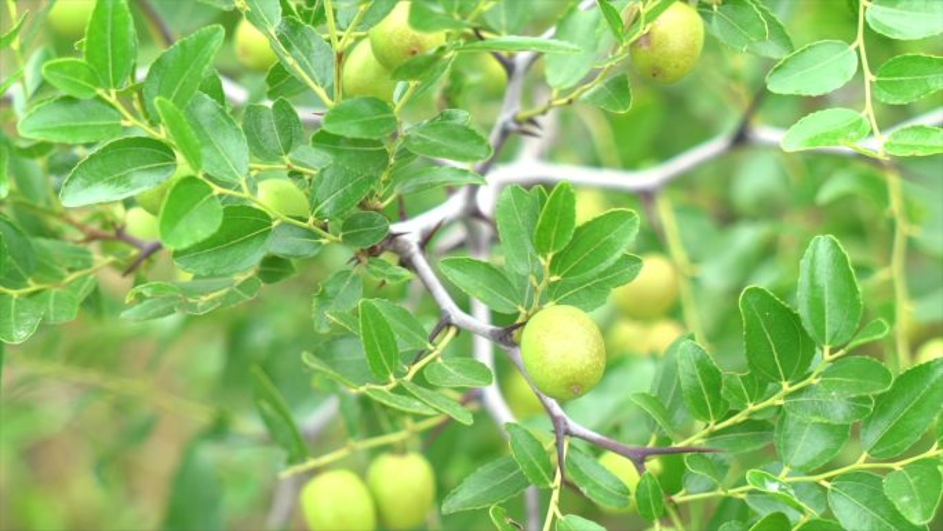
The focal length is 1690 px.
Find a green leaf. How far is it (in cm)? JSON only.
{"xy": [521, 44], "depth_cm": 42.5}
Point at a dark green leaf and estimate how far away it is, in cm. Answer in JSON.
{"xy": [119, 171], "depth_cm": 44.5}
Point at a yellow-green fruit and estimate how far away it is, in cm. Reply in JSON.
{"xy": [563, 352], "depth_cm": 45.2}
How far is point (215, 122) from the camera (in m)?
0.447
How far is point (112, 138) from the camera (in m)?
0.450
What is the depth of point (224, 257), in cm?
46.3
